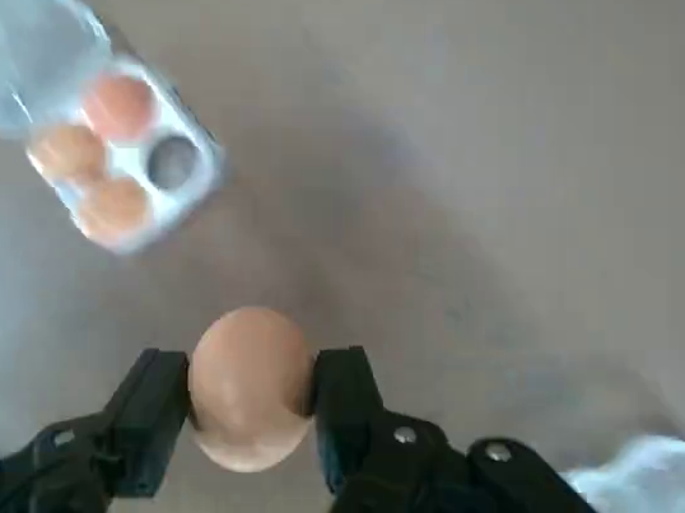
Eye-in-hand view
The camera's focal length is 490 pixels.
Q: Looking at the orange-brown egg located at <112, 210>, how wide is it? A rough figure will do.
A: 49 mm
